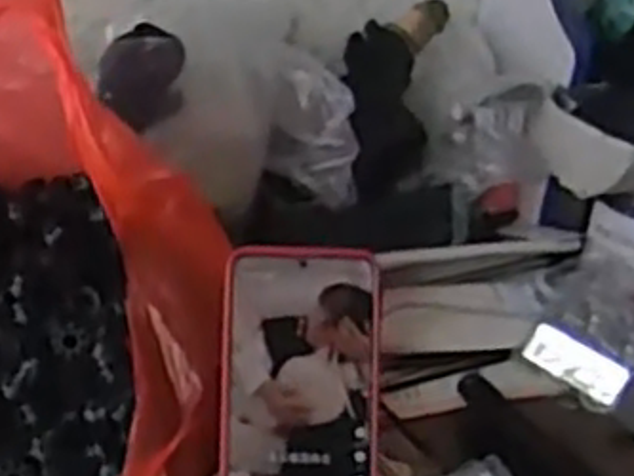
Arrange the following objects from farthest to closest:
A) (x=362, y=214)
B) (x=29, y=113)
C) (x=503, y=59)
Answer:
(x=503, y=59)
(x=362, y=214)
(x=29, y=113)

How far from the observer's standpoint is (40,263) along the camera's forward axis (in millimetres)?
607

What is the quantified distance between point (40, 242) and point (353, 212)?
28.7cm

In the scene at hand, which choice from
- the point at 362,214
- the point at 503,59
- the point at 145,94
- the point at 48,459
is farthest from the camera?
the point at 503,59

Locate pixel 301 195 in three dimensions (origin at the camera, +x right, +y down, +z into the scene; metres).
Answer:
(-0.011, -0.031, 0.848)

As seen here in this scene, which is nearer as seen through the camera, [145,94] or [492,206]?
[145,94]

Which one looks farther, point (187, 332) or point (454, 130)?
point (454, 130)

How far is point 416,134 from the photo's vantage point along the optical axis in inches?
32.51

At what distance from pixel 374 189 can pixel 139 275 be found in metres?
0.286

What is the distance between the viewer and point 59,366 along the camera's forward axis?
57.7 centimetres

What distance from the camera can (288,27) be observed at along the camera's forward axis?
36.14 inches

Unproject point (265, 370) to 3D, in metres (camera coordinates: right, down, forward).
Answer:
(-0.025, 0.065, 0.569)

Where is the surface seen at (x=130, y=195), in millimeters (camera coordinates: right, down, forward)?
(-95, -22, 583)

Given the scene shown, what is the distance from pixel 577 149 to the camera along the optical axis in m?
0.854

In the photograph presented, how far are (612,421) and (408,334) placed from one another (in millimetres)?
151

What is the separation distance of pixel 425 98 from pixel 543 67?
117 mm

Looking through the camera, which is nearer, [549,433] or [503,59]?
[549,433]

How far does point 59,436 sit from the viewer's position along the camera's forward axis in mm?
561

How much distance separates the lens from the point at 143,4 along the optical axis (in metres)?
0.840

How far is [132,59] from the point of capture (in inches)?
28.56

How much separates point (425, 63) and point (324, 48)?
9.6 centimetres

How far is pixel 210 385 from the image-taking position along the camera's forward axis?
0.580m

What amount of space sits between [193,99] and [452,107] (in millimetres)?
200
